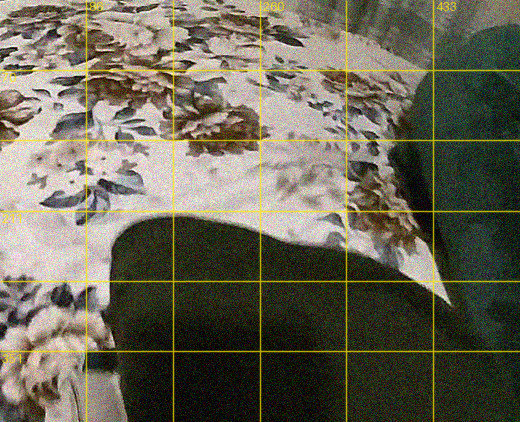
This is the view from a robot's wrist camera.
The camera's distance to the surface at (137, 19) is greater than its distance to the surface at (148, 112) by 19 centimeters.
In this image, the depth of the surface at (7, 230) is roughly 38 centimeters.
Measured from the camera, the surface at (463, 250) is 46 centimeters away.
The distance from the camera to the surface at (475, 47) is 53 centimeters.
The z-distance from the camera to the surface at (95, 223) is 42 centimeters.
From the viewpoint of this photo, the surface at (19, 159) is 45 centimeters away.
